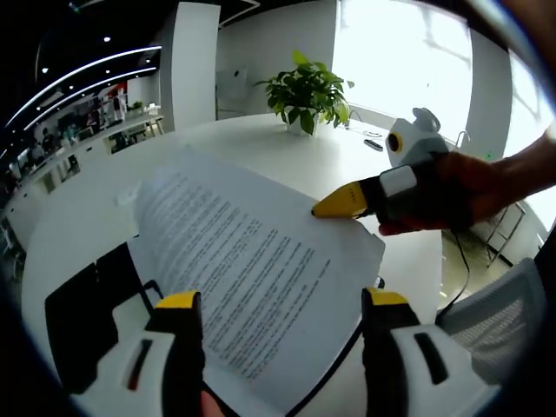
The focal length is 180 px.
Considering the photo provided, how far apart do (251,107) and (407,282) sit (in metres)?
3.18

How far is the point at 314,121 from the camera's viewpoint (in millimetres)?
661

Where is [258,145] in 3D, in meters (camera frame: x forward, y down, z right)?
(0.590, -0.211, -0.076)

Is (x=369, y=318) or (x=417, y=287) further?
(x=417, y=287)

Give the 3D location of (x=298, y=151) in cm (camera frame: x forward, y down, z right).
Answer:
(56.1, -18.0, 5.5)

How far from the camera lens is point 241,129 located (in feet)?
2.57

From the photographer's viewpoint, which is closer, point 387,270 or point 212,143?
point 387,270

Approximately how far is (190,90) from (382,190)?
9.442 feet

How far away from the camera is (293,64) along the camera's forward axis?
2011 millimetres

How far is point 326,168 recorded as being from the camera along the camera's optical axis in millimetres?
470

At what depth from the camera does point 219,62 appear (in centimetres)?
257.4

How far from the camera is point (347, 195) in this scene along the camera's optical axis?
0.509 ft

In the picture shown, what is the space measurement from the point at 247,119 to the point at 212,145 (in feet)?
1.79

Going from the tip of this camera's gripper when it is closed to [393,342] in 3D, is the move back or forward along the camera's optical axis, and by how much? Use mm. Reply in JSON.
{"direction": "back", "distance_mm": 66}

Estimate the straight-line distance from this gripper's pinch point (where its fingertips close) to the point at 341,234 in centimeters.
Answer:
7.6

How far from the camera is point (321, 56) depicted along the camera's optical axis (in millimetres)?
1757

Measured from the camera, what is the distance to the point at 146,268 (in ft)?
0.58

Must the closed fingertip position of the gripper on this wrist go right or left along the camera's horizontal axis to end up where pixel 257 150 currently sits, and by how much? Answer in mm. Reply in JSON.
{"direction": "left", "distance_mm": 76}

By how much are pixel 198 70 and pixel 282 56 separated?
1246 mm

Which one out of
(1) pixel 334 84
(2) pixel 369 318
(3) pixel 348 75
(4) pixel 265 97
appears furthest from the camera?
(4) pixel 265 97

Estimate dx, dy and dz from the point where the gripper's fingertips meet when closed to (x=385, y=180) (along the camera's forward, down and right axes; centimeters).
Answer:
(2.4, -8.3, 8.7)

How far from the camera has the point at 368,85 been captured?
5.467ft

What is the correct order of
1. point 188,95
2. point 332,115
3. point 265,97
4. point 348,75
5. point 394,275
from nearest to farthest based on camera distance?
point 394,275
point 332,115
point 348,75
point 188,95
point 265,97

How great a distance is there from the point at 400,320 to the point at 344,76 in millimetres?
2528

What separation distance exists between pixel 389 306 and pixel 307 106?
703 millimetres

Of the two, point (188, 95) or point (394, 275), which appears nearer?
point (394, 275)

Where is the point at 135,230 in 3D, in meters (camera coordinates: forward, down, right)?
(0.239, 0.038, -0.249)
